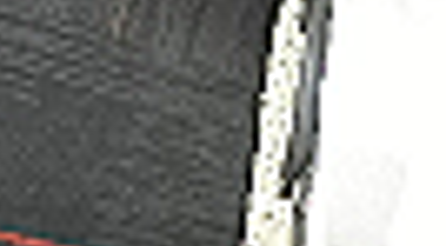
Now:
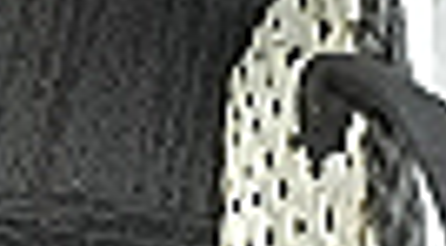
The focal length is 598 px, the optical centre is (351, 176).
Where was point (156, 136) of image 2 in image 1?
[239, 39]
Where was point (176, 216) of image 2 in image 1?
[244, 79]
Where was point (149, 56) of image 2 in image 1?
[240, 1]
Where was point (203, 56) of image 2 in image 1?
[267, 3]
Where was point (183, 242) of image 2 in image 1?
[245, 92]
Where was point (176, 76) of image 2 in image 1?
[252, 12]
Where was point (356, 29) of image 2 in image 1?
out of view
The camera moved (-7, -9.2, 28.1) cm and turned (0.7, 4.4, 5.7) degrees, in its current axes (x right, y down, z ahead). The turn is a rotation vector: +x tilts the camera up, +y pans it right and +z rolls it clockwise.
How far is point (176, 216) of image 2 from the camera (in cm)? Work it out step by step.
Same point in image 1: (244, 79)
Lens distortion: small
With the camera's turn undone = (244, 79) rotated by (-0.7, -4.4, -5.7) degrees = (187, 98)
Shift in y = 98 − 216 = -118 px
Pixels from centre = 98 − 176 = -78 px
Depth = (focal length × move down − pixels from centre × move ahead) / shift = (598 × (-9.2) − (-78) × 28.1) / (-118) = (-5501.6 − (-2191.8)) / (-118) = -3309.8 / (-118) = 28.0 cm
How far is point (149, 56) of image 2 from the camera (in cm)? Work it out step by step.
Same point in image 1: (240, 1)
Lens distortion: small
With the camera's turn undone = (240, 1) rotated by (-0.7, -4.4, -5.7) degrees = (175, 20)
Shift in y = 20 − 56 = -36 px
Pixels from centre = 20 − 176 = -156 px
Depth = (focal length × move down − pixels from centre × move ahead) / shift = (598 × (-9.2) − (-156) × 28.1) / (-36) = (-5501.6 − (-4383.6)) / (-36) = -1118 / (-36) = 31.1 cm
